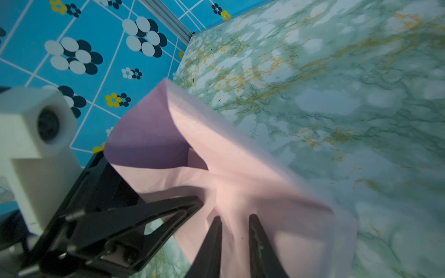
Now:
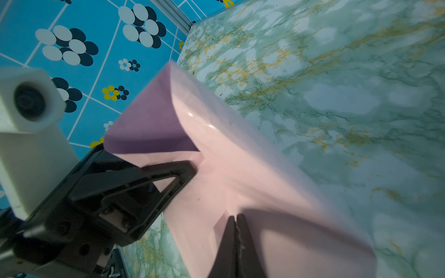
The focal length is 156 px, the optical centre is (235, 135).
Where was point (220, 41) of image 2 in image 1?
[218, 51]
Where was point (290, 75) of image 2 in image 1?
[282, 81]
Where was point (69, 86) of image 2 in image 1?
[75, 94]
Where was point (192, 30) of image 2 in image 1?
[192, 41]
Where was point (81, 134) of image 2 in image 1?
[84, 140]
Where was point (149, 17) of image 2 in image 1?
[151, 29]
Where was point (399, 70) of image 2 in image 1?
[376, 75]
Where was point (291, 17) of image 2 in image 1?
[283, 29]
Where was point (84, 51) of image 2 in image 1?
[89, 61]
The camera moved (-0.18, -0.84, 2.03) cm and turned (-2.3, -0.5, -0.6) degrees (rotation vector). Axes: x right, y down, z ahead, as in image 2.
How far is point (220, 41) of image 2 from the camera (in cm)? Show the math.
Same point in image 1: (218, 51)
Lens distortion: small, but non-square pixels can throw off triangulation
Estimated depth ~ 42.6 cm
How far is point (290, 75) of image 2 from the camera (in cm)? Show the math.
Same point in image 1: (282, 81)
Lens distortion: small
Without the rotation = (282, 81) rotated by (2.3, 0.5, 0.6) degrees = (285, 74)
Shift in x = 285 - 290 = -5 px, too small to triangulate
Estimated depth ~ 25.7 cm
